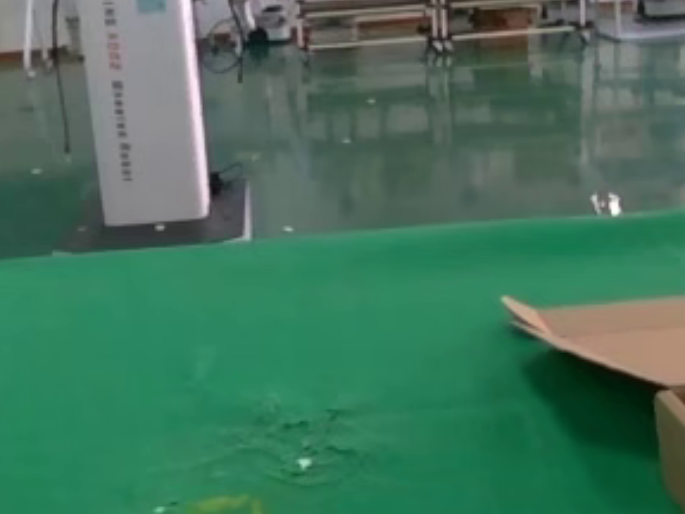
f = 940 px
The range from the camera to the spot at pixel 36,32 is 639 cm.
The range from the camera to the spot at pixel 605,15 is 613 cm.
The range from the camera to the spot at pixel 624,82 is 476 cm.
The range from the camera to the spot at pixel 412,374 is 68 cm.
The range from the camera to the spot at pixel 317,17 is 586 cm.
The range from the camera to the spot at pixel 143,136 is 283 cm.
